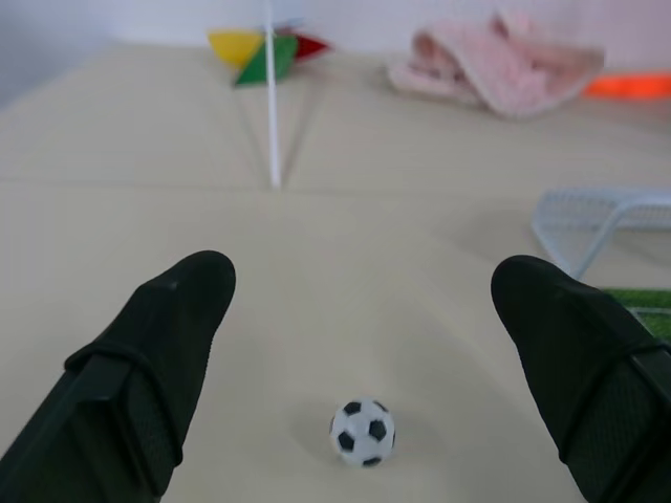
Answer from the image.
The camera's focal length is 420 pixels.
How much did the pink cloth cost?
I can't tell the price of the pink cloth from a photo.
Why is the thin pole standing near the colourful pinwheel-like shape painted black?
It isn't black; the pole is white.
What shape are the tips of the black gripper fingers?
The tips of the gripper fingers are rounded.
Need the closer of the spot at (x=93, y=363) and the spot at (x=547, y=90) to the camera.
spot at (x=93, y=363)
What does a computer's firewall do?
Filters network traffic to block unwanted connections.
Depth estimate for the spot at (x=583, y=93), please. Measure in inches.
20.0
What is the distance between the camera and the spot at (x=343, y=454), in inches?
5.7
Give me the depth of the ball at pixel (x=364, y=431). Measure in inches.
5.9
